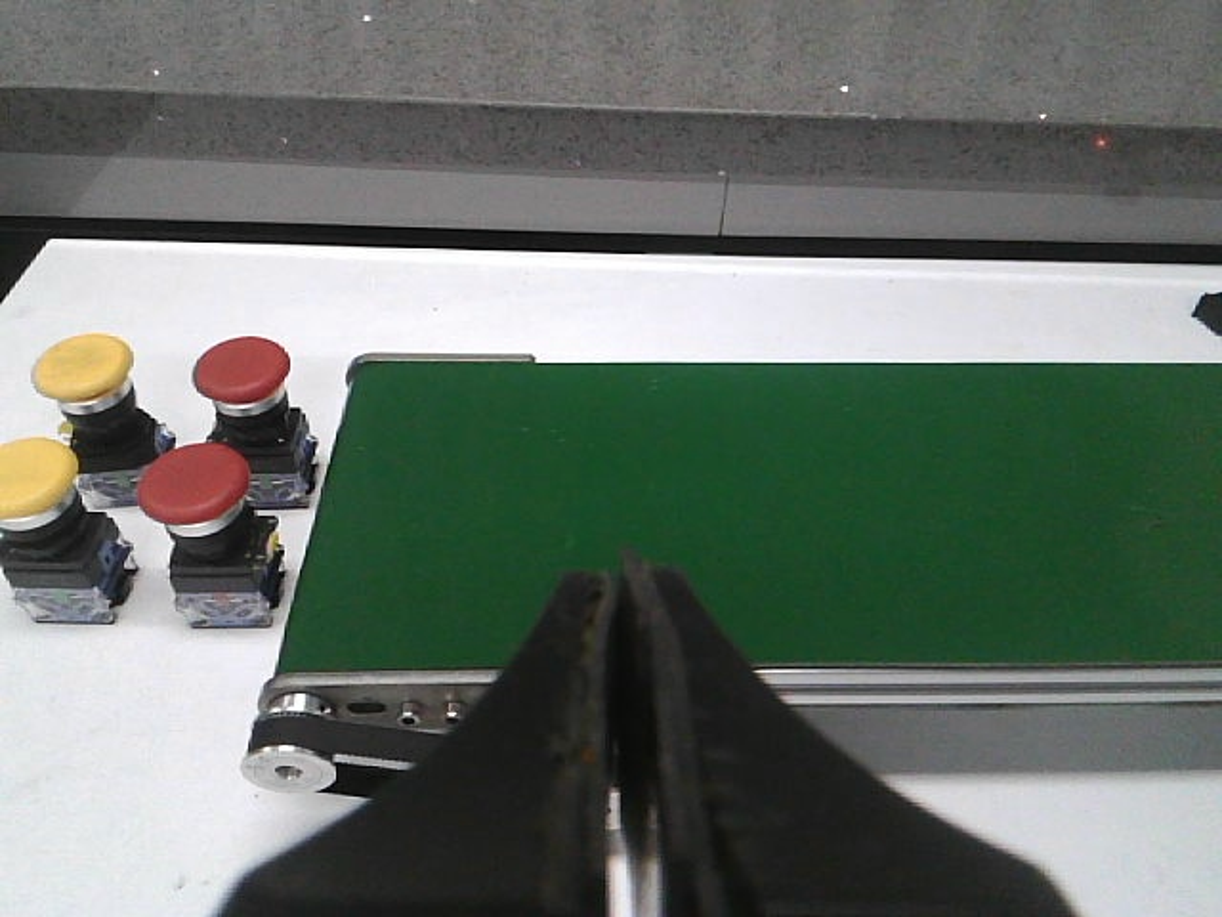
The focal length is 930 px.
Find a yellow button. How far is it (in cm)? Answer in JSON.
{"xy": [83, 367], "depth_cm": 38.2}
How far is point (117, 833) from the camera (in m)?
0.321
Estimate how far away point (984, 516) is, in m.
0.348
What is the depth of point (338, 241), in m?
0.586
